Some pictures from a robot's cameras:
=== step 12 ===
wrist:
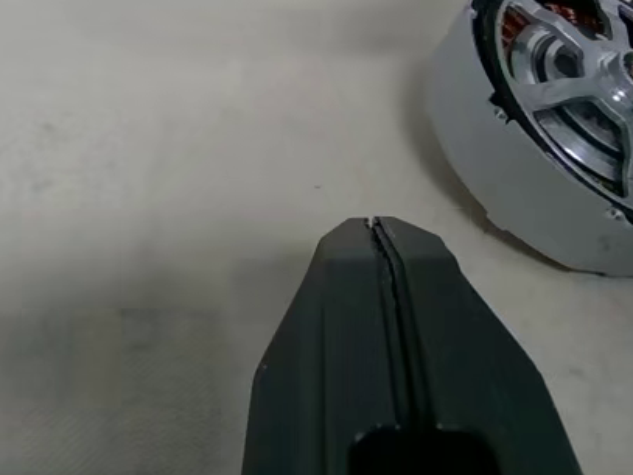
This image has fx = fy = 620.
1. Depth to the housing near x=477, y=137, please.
142mm
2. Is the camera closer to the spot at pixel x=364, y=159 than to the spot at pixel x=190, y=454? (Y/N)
N
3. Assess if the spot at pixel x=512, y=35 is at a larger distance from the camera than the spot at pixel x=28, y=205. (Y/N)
Y
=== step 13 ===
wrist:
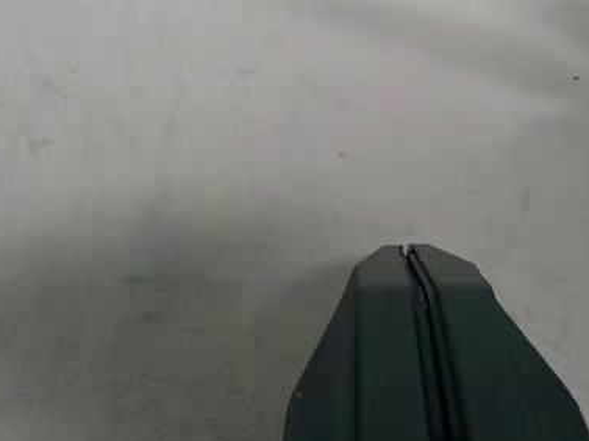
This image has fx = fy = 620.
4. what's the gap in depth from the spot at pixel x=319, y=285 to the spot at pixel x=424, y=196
21mm
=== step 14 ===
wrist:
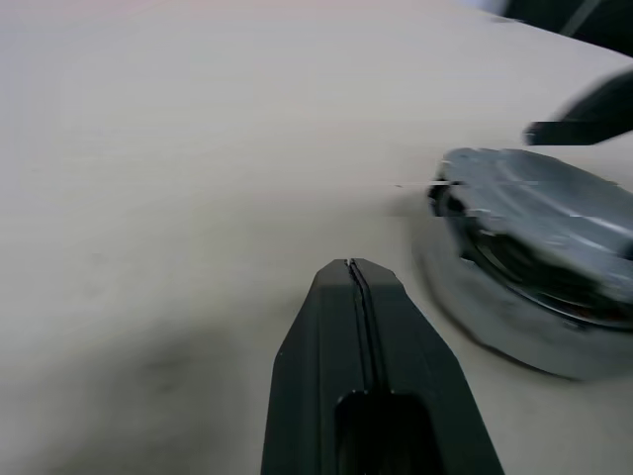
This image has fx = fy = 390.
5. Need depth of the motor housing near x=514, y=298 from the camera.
113mm
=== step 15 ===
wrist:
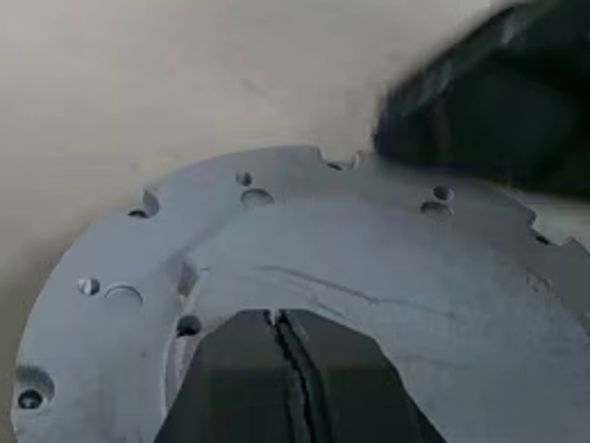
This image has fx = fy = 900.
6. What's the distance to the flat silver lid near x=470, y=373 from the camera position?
123mm
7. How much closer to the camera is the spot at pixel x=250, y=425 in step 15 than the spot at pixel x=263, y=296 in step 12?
56mm
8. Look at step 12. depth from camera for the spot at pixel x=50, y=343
109mm
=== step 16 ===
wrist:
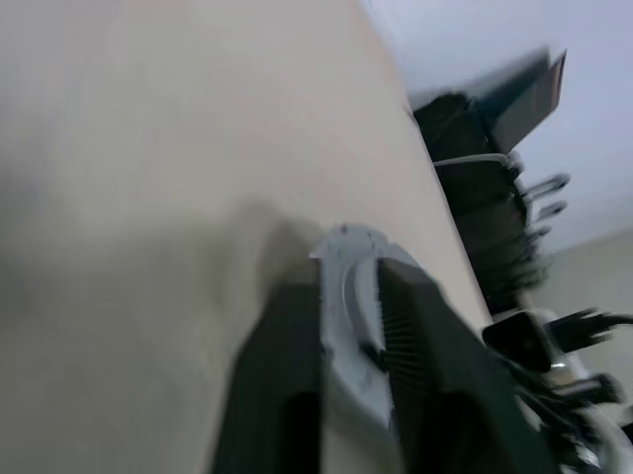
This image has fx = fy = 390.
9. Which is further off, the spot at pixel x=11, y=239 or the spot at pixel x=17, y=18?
The spot at pixel x=17, y=18
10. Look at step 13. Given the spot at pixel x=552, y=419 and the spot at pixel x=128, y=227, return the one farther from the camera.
The spot at pixel x=128, y=227
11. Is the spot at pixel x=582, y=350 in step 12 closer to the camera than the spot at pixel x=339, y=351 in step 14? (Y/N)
N
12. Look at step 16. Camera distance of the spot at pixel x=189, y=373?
122mm
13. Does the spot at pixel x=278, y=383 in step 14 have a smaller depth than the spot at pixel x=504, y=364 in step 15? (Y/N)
Y
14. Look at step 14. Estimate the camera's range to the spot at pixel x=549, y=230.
115mm
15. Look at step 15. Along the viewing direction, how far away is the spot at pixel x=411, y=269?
132mm
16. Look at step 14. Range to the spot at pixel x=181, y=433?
101mm
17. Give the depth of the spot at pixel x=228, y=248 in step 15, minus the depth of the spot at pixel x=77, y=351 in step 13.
30mm
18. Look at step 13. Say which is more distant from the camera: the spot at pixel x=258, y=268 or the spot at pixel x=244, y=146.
The spot at pixel x=244, y=146
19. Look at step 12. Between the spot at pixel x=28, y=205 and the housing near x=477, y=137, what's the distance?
100mm
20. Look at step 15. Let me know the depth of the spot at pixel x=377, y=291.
129mm
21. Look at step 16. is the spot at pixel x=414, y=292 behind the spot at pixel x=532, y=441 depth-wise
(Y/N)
Y
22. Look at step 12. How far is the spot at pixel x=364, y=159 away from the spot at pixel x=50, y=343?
87mm
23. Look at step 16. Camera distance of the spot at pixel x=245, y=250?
167mm
